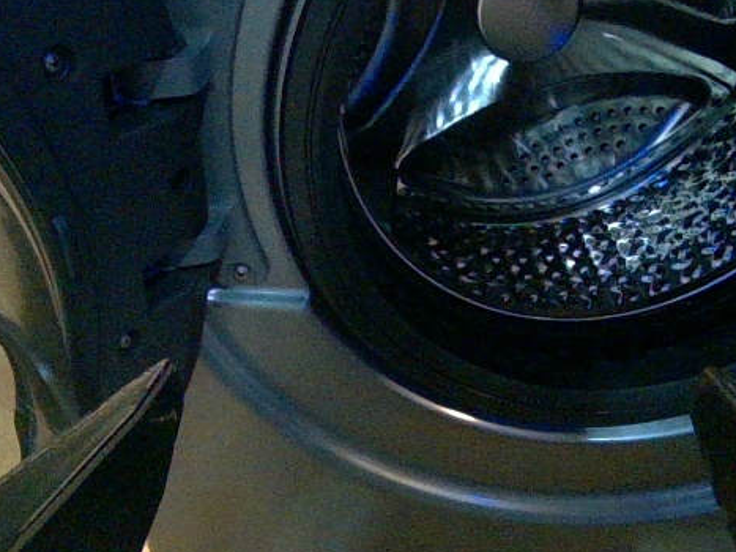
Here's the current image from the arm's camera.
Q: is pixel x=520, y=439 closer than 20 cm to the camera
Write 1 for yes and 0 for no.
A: 0
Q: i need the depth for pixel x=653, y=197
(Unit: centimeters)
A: Approximately 64.9 cm.
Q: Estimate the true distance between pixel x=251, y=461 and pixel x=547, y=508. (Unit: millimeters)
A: Approximately 199 mm.
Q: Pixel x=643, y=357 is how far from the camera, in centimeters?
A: Approximately 43.1 cm.
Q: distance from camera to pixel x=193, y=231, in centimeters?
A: Approximately 29.6 cm.
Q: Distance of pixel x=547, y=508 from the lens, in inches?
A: Approximately 16.4 in.
